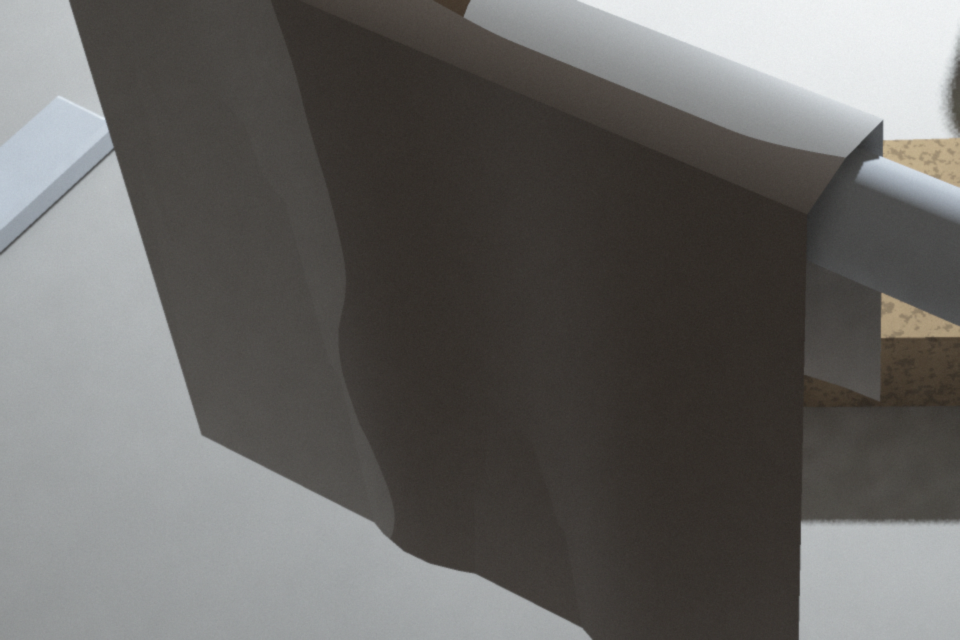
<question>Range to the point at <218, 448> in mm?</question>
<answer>Approximately 606 millimetres.</answer>
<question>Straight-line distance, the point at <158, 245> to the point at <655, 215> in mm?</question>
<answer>I'd say 177 millimetres.</answer>
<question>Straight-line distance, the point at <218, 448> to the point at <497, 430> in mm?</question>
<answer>roughly 177 millimetres</answer>
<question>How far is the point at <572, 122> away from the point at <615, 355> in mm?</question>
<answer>About 61 millimetres.</answer>
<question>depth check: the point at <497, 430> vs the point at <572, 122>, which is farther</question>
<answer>The point at <497, 430> is further away.</answer>
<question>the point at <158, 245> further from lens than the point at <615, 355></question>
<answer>Yes</answer>
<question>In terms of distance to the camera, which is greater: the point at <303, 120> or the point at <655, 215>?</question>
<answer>It's the point at <303, 120>.</answer>
